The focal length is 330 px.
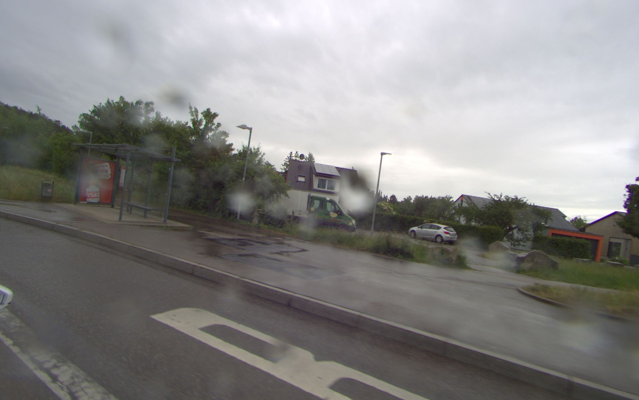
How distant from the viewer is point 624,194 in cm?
1827

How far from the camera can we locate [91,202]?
13742 mm

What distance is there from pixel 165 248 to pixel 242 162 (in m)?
11.5

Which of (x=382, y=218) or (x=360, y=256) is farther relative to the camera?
(x=382, y=218)

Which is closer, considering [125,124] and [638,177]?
[638,177]

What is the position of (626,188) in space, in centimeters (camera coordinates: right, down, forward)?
(1693, -111, 1822)

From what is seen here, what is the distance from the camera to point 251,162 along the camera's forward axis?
17.9m

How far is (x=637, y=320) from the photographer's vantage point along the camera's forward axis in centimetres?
542

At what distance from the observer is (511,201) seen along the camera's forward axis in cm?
3230

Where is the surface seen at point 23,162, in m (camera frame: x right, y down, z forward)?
(-35.93, -5.43, 39.62)

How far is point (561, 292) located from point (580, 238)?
33662 mm

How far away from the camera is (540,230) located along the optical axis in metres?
30.5

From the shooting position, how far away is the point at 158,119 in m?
43.6

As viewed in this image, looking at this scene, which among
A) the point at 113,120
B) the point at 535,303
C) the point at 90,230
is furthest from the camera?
the point at 113,120

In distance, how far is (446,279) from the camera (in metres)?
7.55

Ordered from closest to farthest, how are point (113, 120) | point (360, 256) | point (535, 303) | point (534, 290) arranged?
1. point (535, 303)
2. point (534, 290)
3. point (360, 256)
4. point (113, 120)

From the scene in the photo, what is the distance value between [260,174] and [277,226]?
4401 mm

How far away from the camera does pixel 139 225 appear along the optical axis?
413 inches

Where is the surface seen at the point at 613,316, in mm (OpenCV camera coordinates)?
(4952, 1740, 5550)

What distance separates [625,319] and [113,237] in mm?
10089

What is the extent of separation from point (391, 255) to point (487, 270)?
11.0ft

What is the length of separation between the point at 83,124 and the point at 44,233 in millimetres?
27512

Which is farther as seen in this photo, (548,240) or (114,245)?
(548,240)
